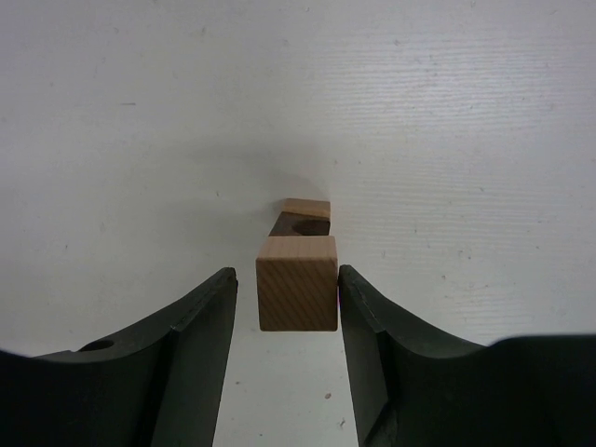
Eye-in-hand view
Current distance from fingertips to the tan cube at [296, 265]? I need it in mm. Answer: 15 mm
